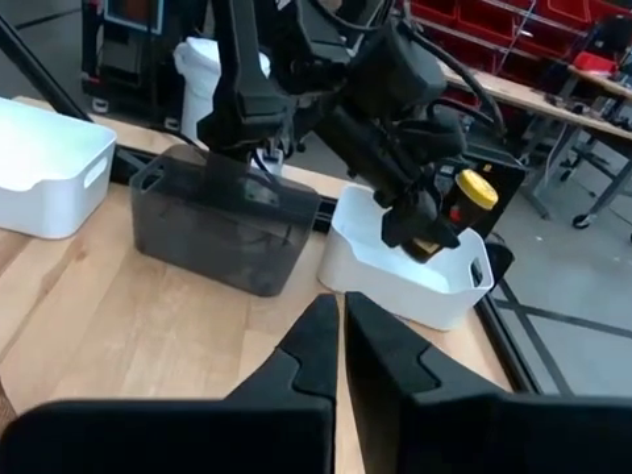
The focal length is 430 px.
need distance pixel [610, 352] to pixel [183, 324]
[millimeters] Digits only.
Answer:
2430
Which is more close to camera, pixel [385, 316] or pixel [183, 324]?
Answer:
pixel [385, 316]
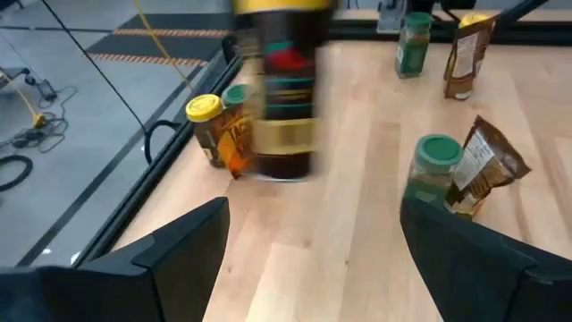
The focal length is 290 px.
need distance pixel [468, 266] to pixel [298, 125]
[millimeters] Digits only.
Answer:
111
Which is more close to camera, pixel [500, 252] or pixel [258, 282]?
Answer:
pixel [500, 252]
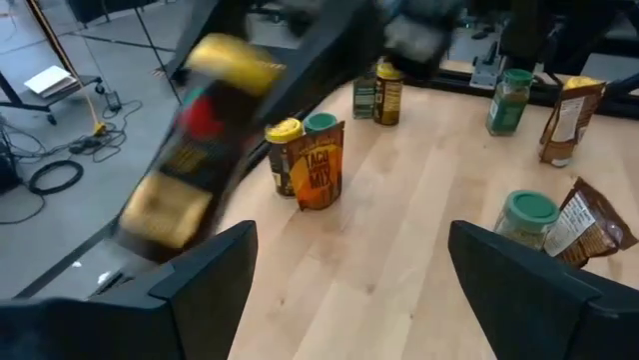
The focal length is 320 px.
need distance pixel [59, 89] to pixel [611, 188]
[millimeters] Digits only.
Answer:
3005
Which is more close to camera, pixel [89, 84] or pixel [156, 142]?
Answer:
pixel [156, 142]
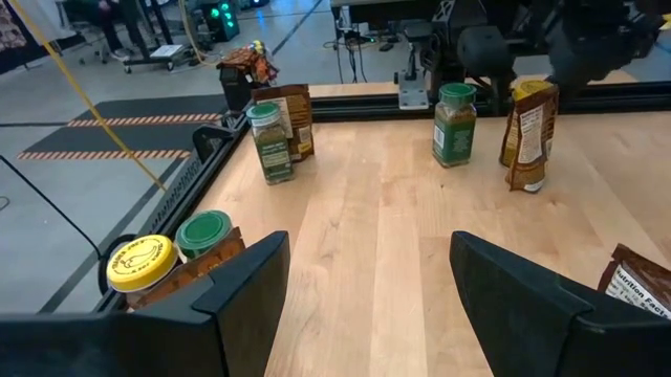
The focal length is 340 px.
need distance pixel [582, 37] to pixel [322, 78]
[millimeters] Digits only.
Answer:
2841
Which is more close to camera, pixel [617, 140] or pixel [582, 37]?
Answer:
pixel [582, 37]
